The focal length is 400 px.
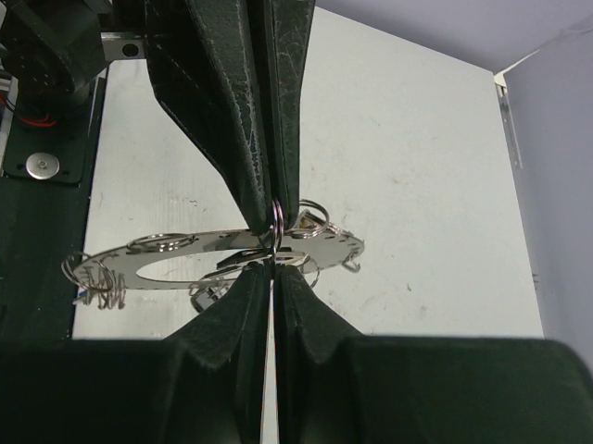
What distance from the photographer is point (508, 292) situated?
66.7 centimetres

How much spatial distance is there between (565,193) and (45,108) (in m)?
0.797

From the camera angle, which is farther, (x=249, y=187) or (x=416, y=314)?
(x=416, y=314)

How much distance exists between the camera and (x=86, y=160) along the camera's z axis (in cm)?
41.6

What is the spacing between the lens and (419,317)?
56.7 centimetres

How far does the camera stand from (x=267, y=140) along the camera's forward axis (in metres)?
0.124

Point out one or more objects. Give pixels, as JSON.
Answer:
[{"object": "keyring", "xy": [111, 264]}]

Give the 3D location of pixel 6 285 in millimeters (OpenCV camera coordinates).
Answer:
(-265, 58, 352)

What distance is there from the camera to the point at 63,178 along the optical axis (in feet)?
1.301

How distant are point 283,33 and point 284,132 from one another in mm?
29

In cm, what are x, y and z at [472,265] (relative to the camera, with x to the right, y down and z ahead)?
(27.6, 6.9, 64.5)

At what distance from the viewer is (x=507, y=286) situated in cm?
67.0

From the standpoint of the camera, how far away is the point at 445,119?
0.715 m

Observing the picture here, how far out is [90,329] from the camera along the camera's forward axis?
377mm

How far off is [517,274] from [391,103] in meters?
0.358

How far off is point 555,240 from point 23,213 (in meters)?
0.803

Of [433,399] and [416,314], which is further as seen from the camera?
[416,314]

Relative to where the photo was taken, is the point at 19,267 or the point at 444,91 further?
the point at 444,91
